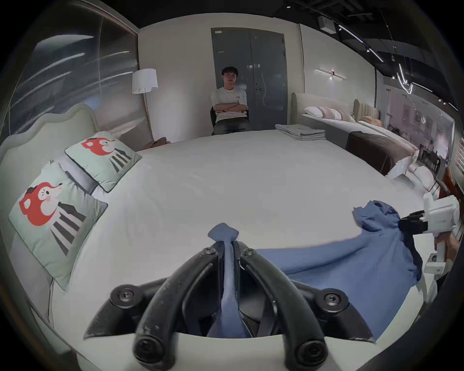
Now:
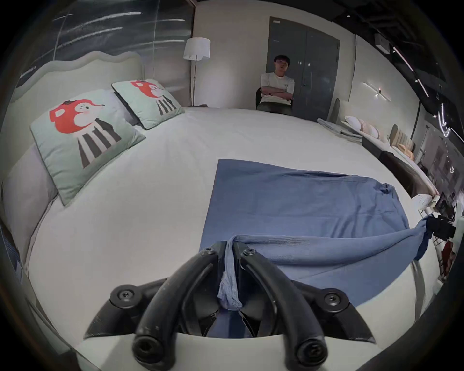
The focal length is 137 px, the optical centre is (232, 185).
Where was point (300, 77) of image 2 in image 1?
[251, 83]
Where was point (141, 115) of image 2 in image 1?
[98, 178]
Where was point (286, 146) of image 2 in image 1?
[240, 182]
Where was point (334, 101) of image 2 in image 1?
[290, 97]
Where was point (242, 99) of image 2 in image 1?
[200, 119]
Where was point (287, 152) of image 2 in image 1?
[241, 191]
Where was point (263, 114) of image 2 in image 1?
[220, 139]
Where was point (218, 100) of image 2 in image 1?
[176, 128]
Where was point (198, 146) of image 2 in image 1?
[153, 210]
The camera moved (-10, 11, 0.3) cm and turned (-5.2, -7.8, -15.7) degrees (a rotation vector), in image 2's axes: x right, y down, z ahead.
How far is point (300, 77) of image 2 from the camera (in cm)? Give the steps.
In image 1: (251, 83)
Lens distortion: too large to triangulate
Estimated depth ≈ 181.6 cm
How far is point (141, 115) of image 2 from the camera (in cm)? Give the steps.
In image 1: (98, 178)
Lens distortion: too large to triangulate
Estimated depth ≈ 55.7 cm
